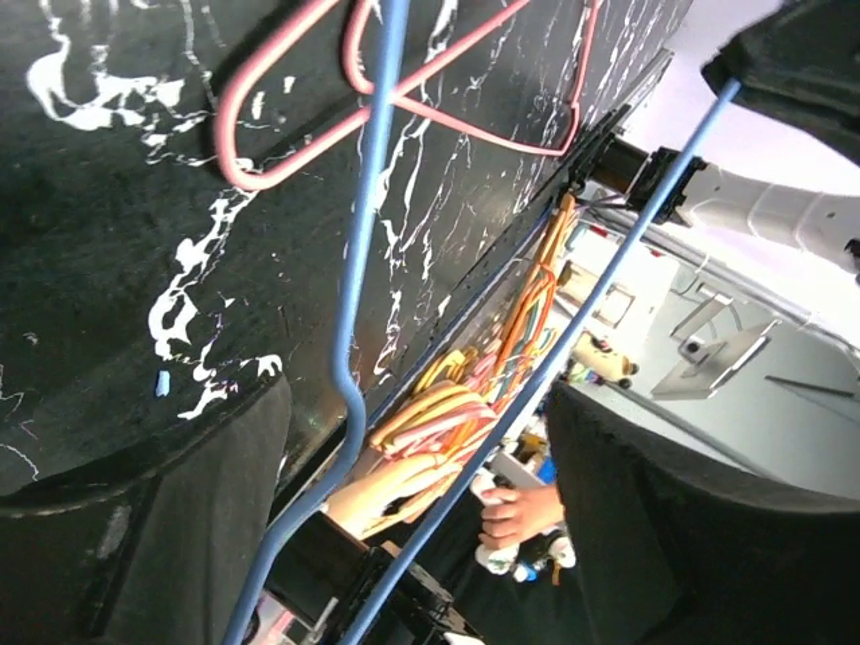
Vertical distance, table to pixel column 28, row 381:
0 centimetres
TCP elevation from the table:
7 centimetres
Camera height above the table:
10 centimetres
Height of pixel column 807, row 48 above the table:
11 centimetres
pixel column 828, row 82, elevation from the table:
12 centimetres
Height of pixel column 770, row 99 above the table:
11 centimetres
